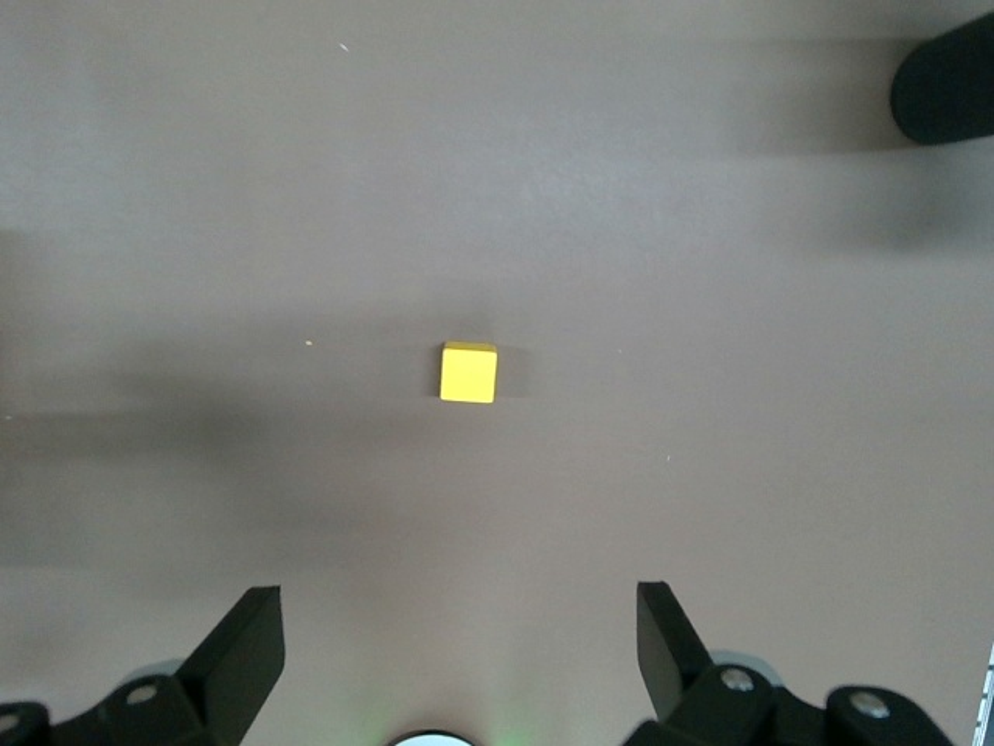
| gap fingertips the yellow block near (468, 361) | 401mm |
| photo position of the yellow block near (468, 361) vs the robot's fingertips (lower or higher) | higher |
